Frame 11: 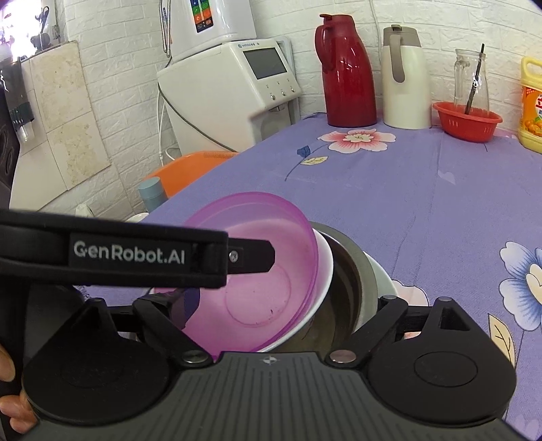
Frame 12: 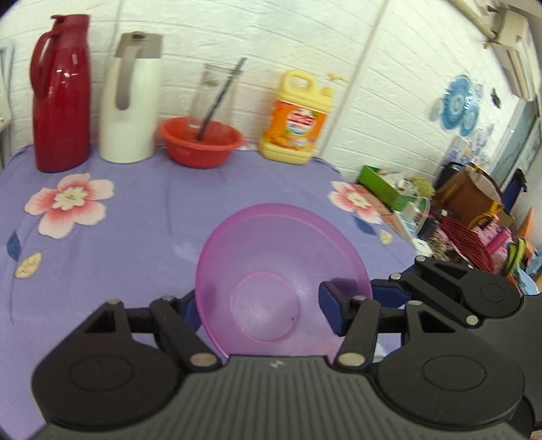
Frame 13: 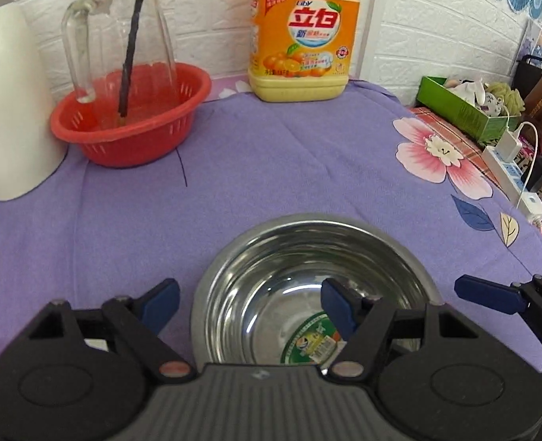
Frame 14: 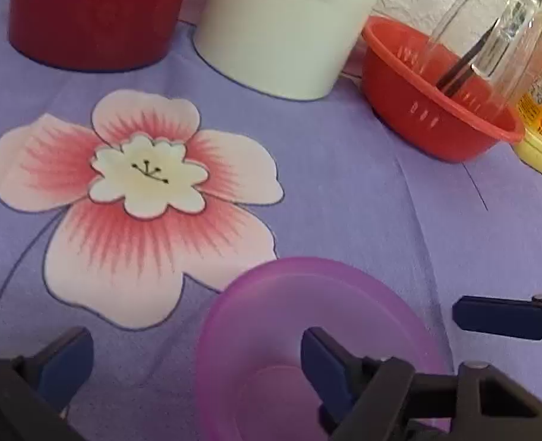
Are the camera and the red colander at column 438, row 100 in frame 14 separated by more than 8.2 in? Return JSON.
{"value": true}
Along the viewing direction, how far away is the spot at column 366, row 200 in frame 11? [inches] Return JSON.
{"value_in": 11.7}
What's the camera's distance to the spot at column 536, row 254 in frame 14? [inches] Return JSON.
{"value_in": 13.8}
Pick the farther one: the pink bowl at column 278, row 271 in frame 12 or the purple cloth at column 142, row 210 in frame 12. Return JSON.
{"value": "purple cloth"}
